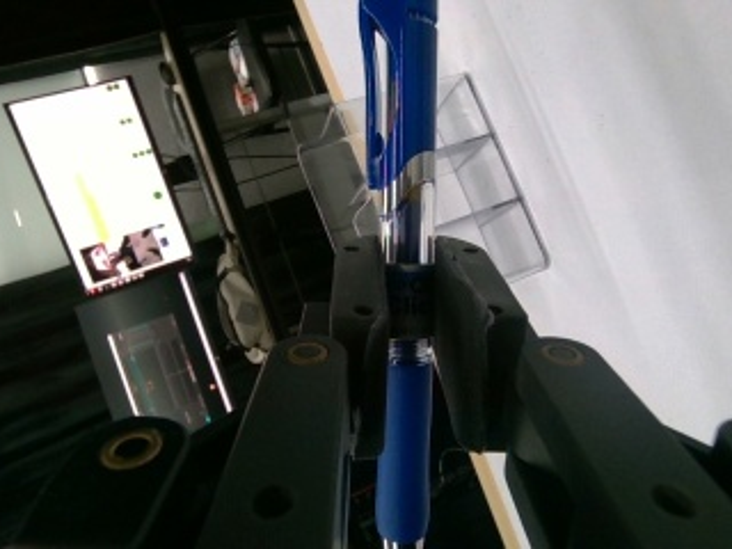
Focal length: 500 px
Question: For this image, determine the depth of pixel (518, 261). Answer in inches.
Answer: 11.6

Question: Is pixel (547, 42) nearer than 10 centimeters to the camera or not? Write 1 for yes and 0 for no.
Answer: 0

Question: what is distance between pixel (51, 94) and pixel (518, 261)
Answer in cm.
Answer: 154.3

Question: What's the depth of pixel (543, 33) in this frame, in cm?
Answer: 23.2

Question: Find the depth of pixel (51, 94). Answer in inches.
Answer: 54.8

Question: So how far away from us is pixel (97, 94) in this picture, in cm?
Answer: 141.3

